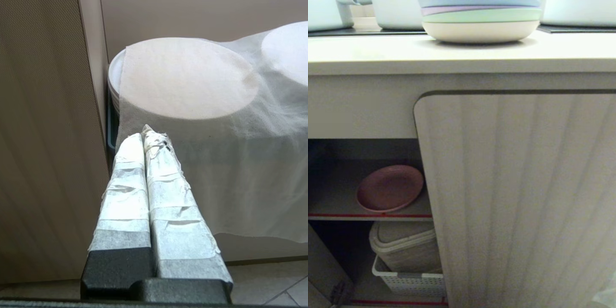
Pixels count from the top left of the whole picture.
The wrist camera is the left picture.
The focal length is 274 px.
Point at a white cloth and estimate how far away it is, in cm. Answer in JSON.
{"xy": [273, 171], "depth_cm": 41.8}
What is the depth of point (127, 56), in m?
0.476
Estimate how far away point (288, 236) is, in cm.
55.1
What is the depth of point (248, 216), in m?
0.496
